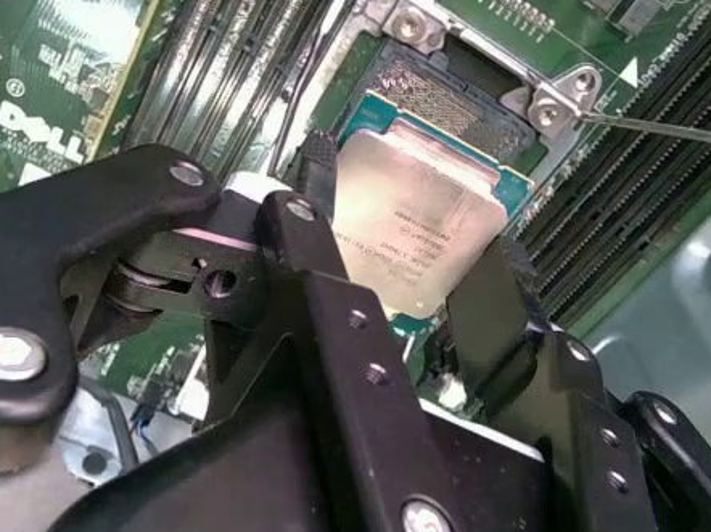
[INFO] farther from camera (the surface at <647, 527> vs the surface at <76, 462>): the surface at <76, 462>
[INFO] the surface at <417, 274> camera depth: 155 mm
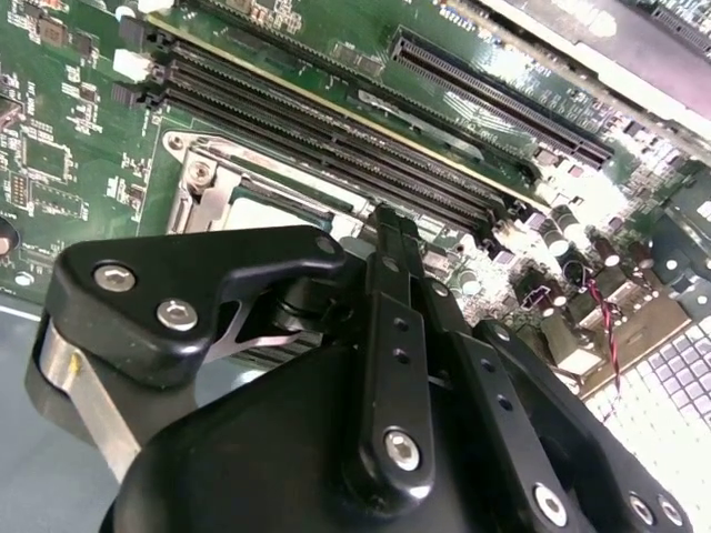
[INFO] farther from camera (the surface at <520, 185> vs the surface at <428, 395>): the surface at <520, 185>
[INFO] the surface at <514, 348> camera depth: 111 mm
